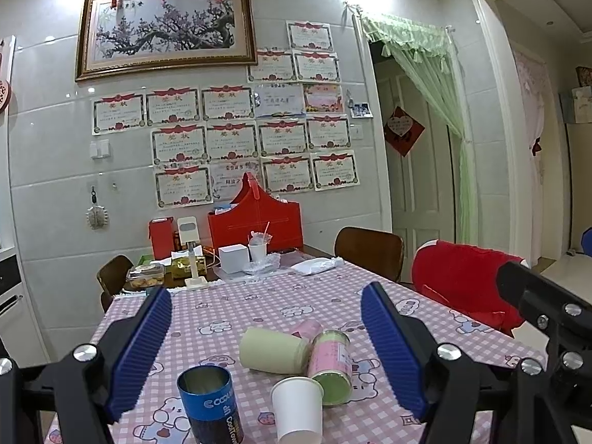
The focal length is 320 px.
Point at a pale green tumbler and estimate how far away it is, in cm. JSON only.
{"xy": [273, 349], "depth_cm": 48.7}
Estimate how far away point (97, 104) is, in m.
1.386
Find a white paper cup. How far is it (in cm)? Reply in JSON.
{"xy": [296, 413], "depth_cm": 32.6}
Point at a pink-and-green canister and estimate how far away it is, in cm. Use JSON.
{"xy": [331, 367], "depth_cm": 40.0}
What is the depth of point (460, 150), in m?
2.058
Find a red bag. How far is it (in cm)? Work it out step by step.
Location: (256, 223)
Edge pixels: (207, 214), (300, 211)
Apparent size = sqrt((300 - 207)^2 + (214 - 211)^2) = 93 px
True size: about 43.2 cm
Depth = focal length * true size / apparent size = 320 * 43.2 / 93 = 148.6 cm
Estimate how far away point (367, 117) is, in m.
1.792
